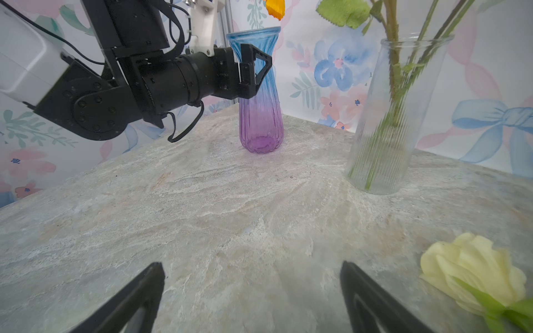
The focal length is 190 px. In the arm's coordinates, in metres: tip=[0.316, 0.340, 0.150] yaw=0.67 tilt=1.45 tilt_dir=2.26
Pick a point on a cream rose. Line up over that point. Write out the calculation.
Cream rose: pixel (472, 270)
Spot straight below the gripper: below the image
Gap right in the image ~ 0.196 m
Gap up in the image ~ 0.041 m
Image right, in the arm's axes = (cos(yaw), sin(yaw)) = (cos(0.67), sin(0.67)) = (0.784, 0.621)
Image up, in the arm's axes = (-sin(yaw), cos(yaw)) = (-0.621, 0.784)
Move = gap right * image right + gap up * image up = 0.196 * (0.784, 0.621) + 0.041 * (-0.621, 0.784) = (0.128, 0.154) m
Target = tip + move = (0.316, 0.340) + (0.128, 0.154) = (0.444, 0.494) m
Length of the move = sqrt(0.128**2 + 0.154**2) = 0.200 m
Lined up to begin with (within 0.02 m)? 0.200 >= 0.02, so no
